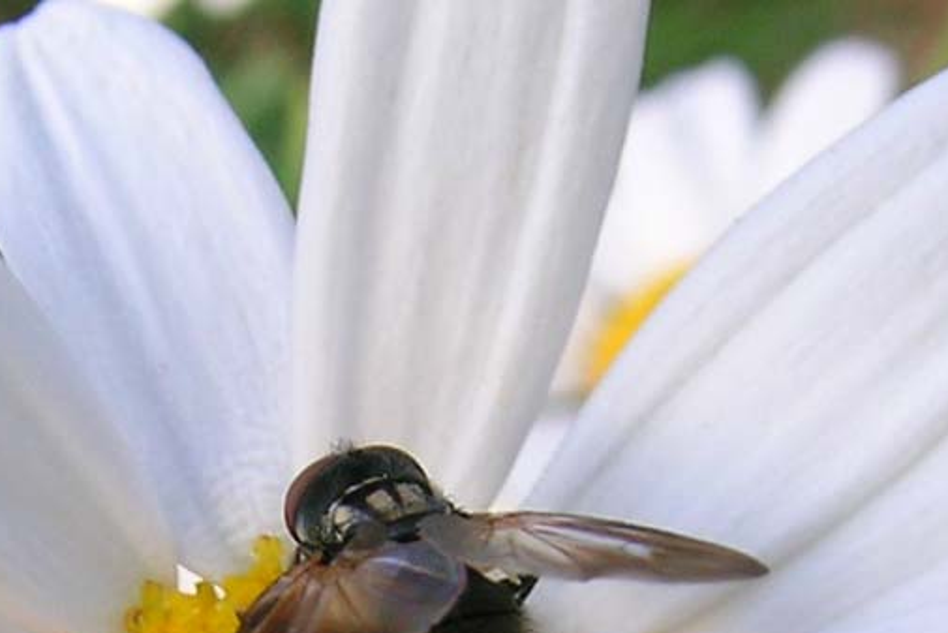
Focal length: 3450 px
Prompt: Give me the width of the white petal at pixel (678,175), please.
Response: 0.6 cm

